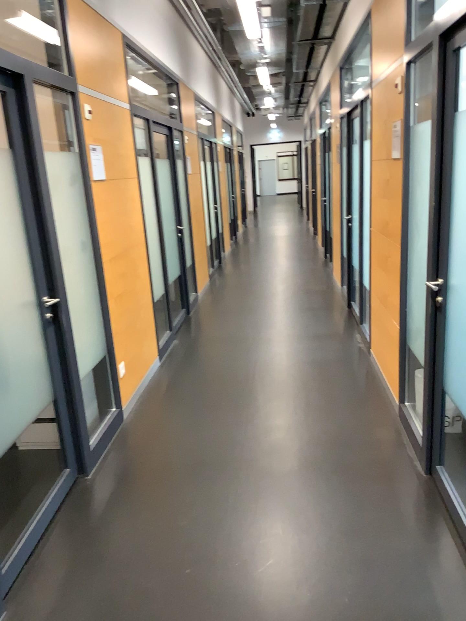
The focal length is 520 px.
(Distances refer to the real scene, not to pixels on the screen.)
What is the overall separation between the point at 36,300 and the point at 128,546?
121 centimetres

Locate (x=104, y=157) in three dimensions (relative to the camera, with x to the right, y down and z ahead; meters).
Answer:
(-0.83, -0.96, 3.37)

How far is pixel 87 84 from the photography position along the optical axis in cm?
308

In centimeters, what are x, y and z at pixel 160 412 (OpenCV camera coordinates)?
(-50, 75, 358)

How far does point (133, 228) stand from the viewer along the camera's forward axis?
3977 mm

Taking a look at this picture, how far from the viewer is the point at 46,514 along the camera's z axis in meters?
2.44

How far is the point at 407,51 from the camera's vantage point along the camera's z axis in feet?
7.86

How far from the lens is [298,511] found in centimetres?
243

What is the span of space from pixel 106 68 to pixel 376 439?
2.95 m

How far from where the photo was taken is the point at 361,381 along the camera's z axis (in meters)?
3.83

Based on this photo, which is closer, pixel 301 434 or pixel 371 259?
pixel 301 434

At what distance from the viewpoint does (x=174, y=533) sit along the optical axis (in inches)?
92.3

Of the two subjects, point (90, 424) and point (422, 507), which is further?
point (90, 424)

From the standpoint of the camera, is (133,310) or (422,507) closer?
(422,507)

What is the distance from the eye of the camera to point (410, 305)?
2.53m

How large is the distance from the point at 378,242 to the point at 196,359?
1.93m

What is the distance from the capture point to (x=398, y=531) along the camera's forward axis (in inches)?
88.8

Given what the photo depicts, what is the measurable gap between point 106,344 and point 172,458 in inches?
31.3

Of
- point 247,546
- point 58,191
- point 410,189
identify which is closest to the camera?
point 247,546

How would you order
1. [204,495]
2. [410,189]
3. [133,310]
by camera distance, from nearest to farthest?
[410,189] < [204,495] < [133,310]

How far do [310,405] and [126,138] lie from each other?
7.86 ft

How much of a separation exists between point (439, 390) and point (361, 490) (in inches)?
24.5

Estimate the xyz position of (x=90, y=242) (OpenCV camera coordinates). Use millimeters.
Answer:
(-856, -368, 3105)
